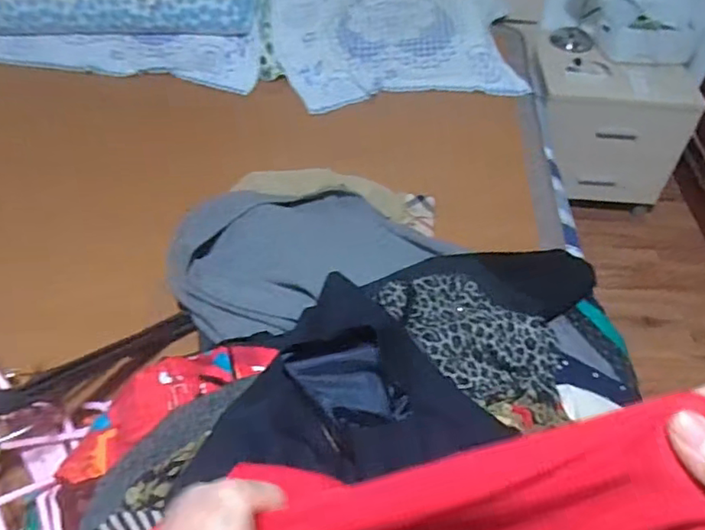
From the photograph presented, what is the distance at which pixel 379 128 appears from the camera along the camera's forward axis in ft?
5.29

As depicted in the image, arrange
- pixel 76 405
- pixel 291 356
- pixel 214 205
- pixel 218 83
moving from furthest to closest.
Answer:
pixel 218 83 > pixel 214 205 > pixel 76 405 > pixel 291 356

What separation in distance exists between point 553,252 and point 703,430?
0.84 metres

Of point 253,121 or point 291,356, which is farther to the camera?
point 253,121

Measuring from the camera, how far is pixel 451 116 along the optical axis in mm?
1556

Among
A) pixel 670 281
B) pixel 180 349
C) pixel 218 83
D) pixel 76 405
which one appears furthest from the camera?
pixel 670 281

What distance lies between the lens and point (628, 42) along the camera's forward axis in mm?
1679

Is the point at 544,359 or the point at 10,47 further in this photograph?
the point at 10,47

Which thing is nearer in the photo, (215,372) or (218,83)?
(215,372)

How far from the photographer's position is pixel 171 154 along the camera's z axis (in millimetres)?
1575

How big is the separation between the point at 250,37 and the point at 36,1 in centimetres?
48.3

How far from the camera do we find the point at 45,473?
76.8 cm

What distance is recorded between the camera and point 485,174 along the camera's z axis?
1598 mm

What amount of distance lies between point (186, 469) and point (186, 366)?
185mm

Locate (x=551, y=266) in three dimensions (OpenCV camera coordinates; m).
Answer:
(0.358, 0.003, 1.047)

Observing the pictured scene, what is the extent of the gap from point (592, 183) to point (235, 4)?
3.652ft

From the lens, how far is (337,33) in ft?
4.96

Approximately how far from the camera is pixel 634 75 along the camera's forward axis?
1.61 m

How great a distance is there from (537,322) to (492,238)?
0.87 meters

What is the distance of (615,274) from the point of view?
1.80 metres

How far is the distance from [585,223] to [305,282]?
120.7 cm

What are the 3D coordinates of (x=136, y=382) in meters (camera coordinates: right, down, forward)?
(-0.274, 0.149, 0.768)

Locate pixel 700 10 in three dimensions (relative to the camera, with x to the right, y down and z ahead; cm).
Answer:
(98.6, -72.2, 164.2)
